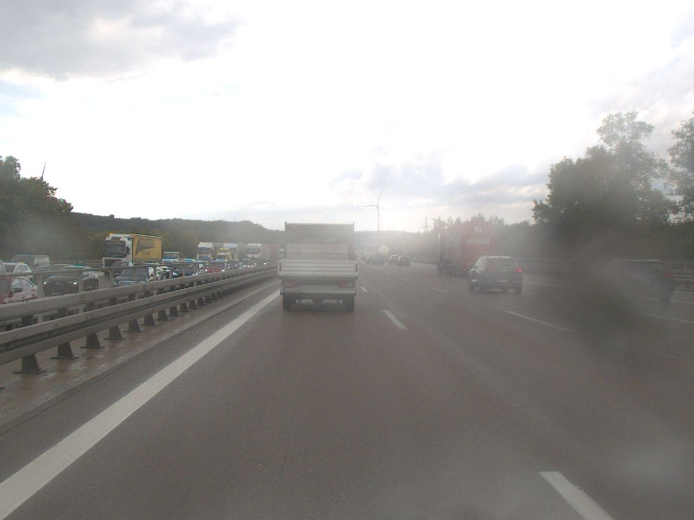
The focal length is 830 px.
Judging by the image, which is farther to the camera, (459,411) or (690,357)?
(690,357)

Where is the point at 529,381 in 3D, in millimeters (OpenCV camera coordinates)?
(2224, 1413, 10148)

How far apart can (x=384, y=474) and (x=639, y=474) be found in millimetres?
1830

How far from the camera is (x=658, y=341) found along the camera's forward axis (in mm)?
15370

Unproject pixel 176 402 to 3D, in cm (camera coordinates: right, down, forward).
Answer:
(-177, 141, 865)

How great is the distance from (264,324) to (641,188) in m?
64.7

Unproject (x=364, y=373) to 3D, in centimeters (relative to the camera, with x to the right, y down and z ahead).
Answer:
(23, 142, 1090)

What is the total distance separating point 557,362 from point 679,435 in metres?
4.89

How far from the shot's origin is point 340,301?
21.3 metres

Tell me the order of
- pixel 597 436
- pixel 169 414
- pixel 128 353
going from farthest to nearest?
pixel 128 353
pixel 169 414
pixel 597 436

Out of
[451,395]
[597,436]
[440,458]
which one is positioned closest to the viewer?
[440,458]

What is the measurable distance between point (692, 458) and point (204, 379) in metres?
5.96

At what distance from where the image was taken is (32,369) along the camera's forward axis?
9.92 meters

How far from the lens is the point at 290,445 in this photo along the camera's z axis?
676cm

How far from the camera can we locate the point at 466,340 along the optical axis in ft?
50.4

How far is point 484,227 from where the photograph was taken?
200 feet

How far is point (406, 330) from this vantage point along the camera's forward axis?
17.4 metres

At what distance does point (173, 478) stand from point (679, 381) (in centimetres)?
694

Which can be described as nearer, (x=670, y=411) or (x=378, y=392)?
(x=670, y=411)

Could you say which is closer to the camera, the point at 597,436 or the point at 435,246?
the point at 597,436

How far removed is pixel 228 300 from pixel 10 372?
16.1 metres

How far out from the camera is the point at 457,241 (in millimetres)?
61127

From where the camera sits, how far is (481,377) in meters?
10.5
